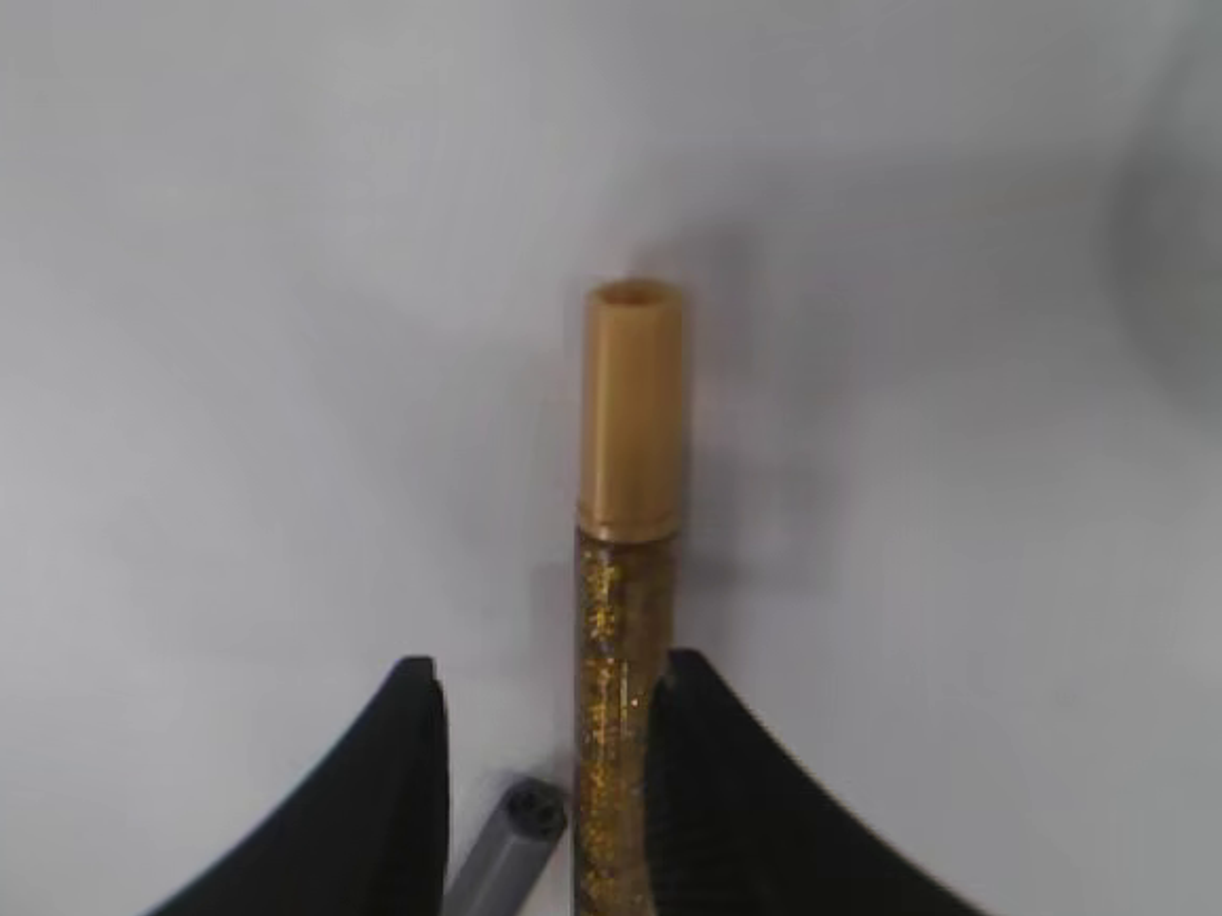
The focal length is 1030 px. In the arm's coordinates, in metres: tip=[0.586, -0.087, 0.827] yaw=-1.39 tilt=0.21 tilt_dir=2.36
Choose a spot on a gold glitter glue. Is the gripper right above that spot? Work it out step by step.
Gold glitter glue: pixel (619, 636)
Going straight down, the gripper lands at: (569, 559)
Error right in the picture ≈ 0.007 m
Error up in the picture ≈ -0.009 m
Picture right, in the arm's axes = (cos(yaw), sin(yaw)) = (cos(-1.39), sin(-1.39)) = (0.180, -0.984)
Picture up, in the arm's axes = (-sin(yaw), cos(yaw)) = (0.984, 0.180)
Move = error right × picture right + error up × picture up = 0.007 × (0.180, -0.984) + (-0.009) × (0.984, 0.180) = (-0.008, -0.009) m
New position = tip + move = (0.586, -0.087) + (-0.008, -0.009) = (0.578, -0.096) m
Length of the move = √((-0.008)² + (-0.009)²) = 0.012 m
Lined up (within 0.02 m)? 0.012 < 0.02, so yes
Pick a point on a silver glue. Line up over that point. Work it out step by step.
Silver glue: pixel (499, 855)
Going straight down, the gripper lands at: (569, 559)
Error right in the picture ≈ -0.009 m
Error up in the picture ≈ -0.055 m
Picture right, in the arm's axes = (cos(yaw), sin(yaw)) = (cos(-1.39), sin(-1.39)) = (0.180, -0.984)
Picture up, in the arm's axes = (-sin(yaw), cos(yaw)) = (0.984, 0.180)
Move = error right × picture right + error up × picture up = -0.009 × (0.180, -0.984) + (-0.055) × (0.984, 0.180) = (-0.056, -0.001) m
New position = tip + move = (0.586, -0.087) + (-0.056, -0.001) = (0.530, -0.088) m
Length of the move = √((-0.056)² + (-0.001)²) = 0.056 m
Lined up already (within 0.02 m)? 0.056 ≥ 0.02, so no
